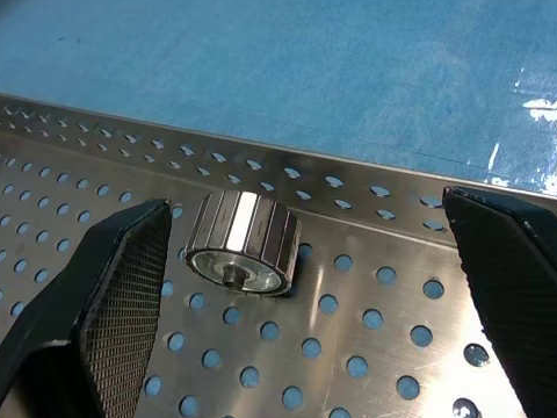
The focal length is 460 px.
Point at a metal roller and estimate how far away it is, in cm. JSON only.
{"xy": [244, 242], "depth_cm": 16.2}
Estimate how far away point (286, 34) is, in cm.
27.2
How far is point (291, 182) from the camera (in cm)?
19.2
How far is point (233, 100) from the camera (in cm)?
25.1
